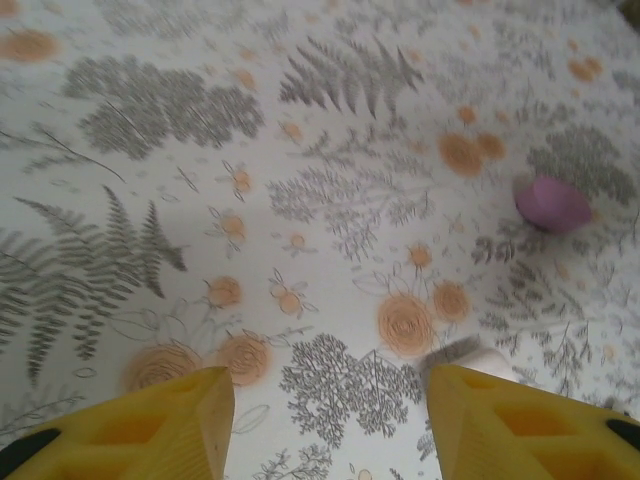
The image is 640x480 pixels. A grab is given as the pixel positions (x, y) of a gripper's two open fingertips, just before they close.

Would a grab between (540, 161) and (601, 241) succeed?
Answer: No

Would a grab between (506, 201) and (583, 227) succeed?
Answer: Yes

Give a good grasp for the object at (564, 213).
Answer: [[503, 185], [586, 231]]

